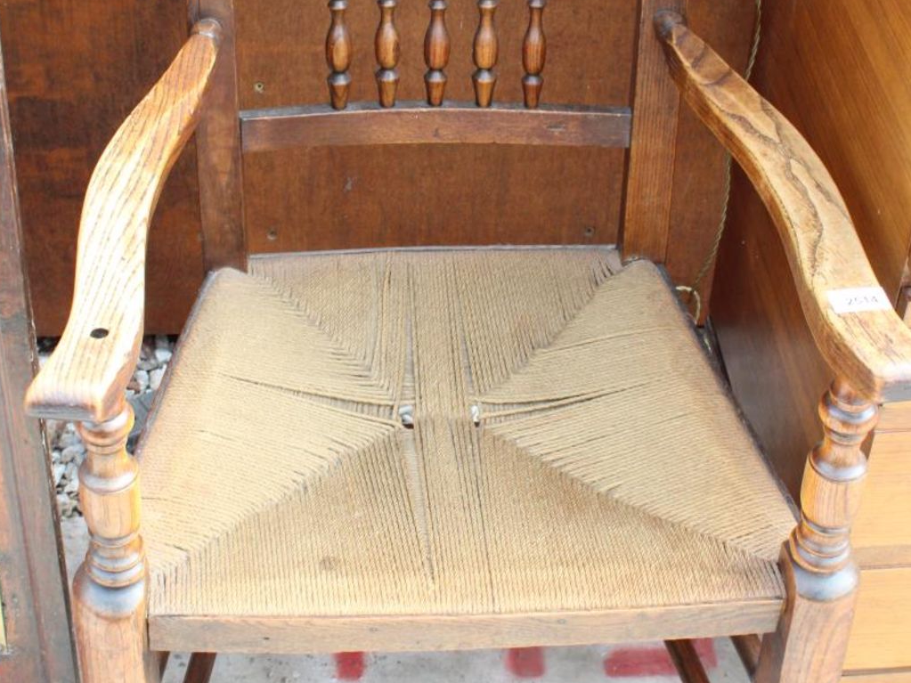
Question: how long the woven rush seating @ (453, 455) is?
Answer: around 0.49 m

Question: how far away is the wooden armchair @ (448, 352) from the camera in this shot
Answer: around 2.02 m

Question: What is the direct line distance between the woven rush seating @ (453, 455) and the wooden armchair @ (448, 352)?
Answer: around 0.14 m

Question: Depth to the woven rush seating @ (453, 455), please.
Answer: around 1.90 m

